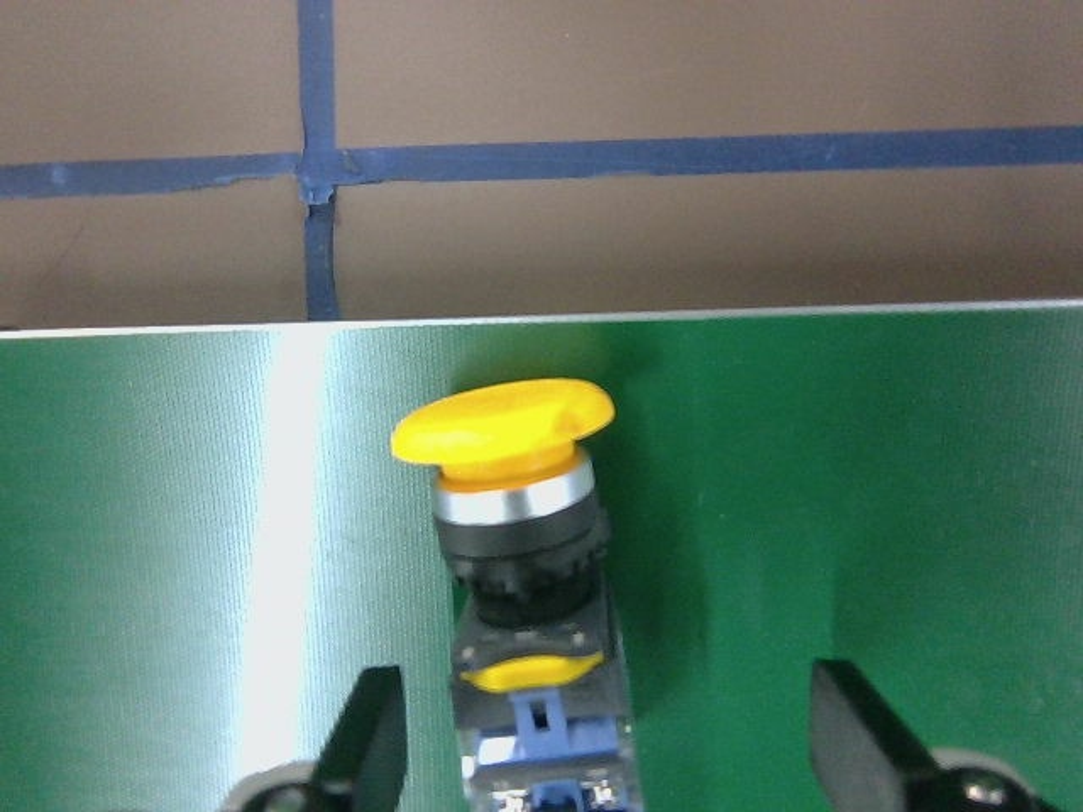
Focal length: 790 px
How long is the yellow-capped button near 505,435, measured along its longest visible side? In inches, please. 1.6
